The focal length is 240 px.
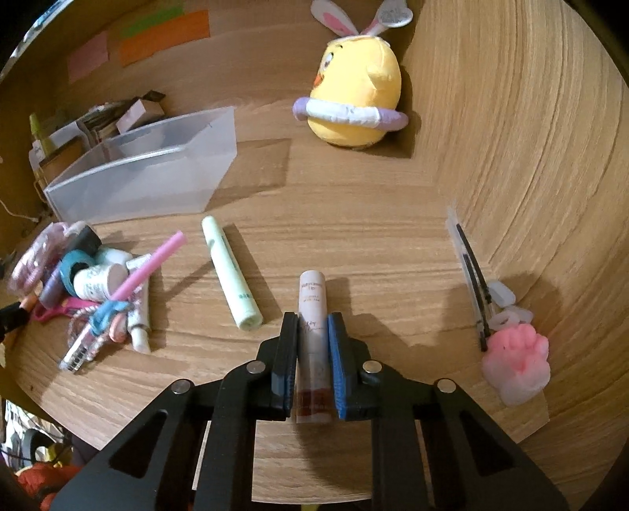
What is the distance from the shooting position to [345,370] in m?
0.07

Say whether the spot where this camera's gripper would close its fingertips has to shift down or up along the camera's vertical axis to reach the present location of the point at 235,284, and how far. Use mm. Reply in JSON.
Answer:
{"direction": "up", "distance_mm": 23}

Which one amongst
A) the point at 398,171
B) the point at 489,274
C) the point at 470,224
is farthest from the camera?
the point at 398,171

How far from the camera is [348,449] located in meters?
0.09

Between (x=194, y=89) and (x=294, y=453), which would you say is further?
(x=194, y=89)

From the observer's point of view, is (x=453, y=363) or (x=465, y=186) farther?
(x=465, y=186)

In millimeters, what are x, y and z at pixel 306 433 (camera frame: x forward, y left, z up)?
(97, 1, -83)

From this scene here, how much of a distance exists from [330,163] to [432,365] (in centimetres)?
25.7

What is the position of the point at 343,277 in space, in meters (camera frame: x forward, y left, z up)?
(0.165, -0.024, -0.011)

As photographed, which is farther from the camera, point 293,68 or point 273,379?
point 293,68

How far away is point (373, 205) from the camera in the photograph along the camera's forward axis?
0.23 metres

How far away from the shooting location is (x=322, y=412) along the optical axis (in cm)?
8.3

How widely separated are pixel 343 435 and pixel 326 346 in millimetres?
48

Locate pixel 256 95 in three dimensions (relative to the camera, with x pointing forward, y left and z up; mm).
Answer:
(364, 96, 306)

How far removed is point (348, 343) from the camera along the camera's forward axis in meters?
0.09

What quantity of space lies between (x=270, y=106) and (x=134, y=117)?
26.1 centimetres

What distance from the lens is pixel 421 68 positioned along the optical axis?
0.710 feet

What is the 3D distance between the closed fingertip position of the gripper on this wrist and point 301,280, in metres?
0.03

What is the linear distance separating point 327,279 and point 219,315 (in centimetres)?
7.5

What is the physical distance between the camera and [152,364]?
4.62 inches

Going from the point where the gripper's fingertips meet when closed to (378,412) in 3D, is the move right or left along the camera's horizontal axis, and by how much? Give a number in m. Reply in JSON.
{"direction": "right", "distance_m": 0.018}

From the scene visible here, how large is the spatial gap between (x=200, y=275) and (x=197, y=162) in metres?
0.11

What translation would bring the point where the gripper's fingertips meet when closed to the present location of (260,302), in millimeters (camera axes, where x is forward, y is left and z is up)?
(23, 32, 10)

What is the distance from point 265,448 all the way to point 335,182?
9.80 inches

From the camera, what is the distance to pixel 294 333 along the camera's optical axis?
0.313 feet

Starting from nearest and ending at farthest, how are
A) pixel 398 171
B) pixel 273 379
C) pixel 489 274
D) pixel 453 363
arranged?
1. pixel 273 379
2. pixel 453 363
3. pixel 489 274
4. pixel 398 171

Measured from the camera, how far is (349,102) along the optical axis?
246 mm
